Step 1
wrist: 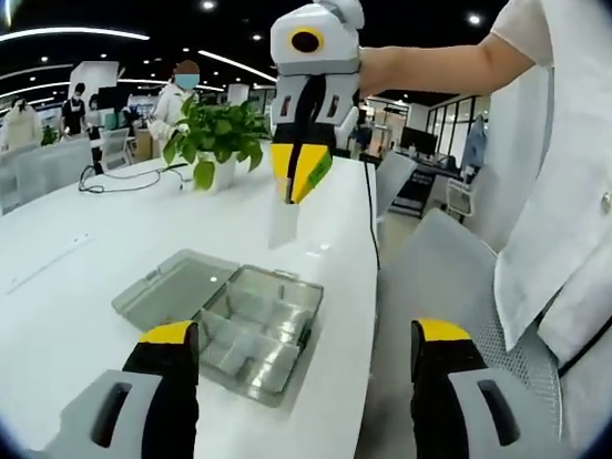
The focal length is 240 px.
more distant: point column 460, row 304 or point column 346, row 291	point column 346, row 291
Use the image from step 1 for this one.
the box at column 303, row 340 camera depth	22 centimeters
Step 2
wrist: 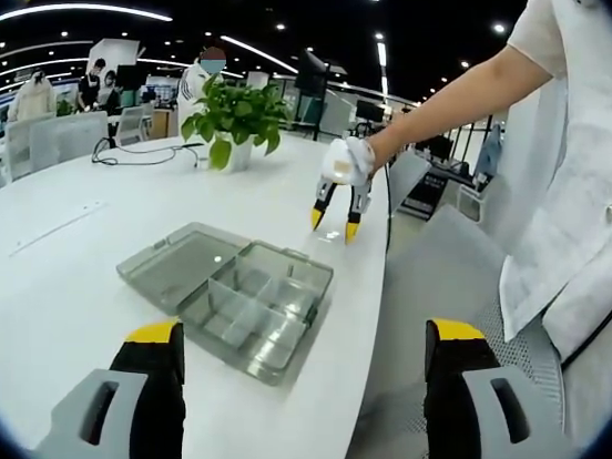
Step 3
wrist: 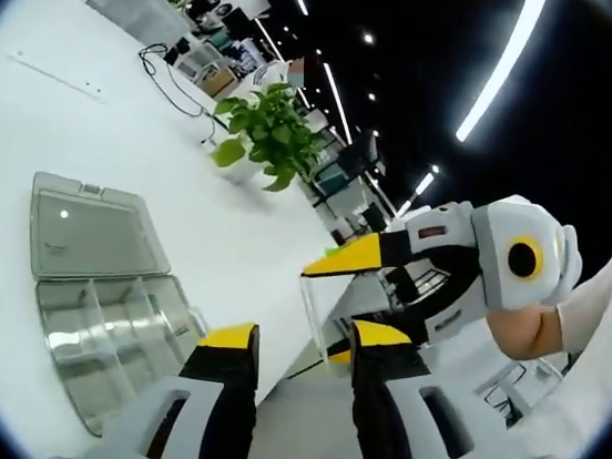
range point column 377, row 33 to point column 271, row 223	369 centimeters
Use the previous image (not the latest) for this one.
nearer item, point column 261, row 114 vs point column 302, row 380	point column 302, row 380
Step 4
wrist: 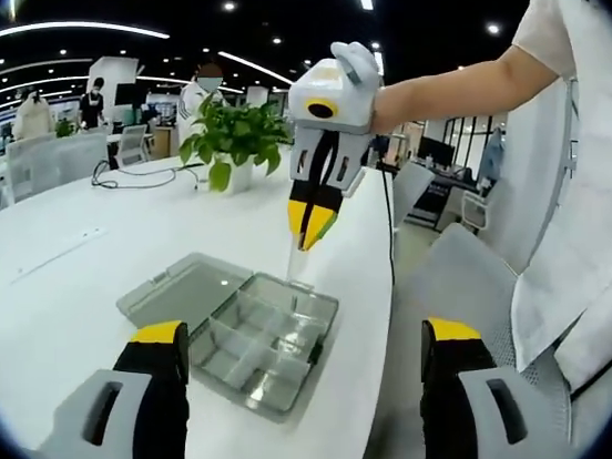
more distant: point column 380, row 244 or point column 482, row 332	point column 380, row 244
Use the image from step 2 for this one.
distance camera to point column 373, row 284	35 centimeters
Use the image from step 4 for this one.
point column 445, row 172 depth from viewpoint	263 centimeters
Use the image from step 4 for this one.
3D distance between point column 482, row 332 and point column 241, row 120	70 centimeters
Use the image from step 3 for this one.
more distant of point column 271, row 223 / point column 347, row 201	point column 347, row 201
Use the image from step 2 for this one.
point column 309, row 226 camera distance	48 centimeters
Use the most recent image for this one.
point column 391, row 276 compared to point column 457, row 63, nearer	point column 391, row 276
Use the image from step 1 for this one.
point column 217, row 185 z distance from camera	68 centimeters
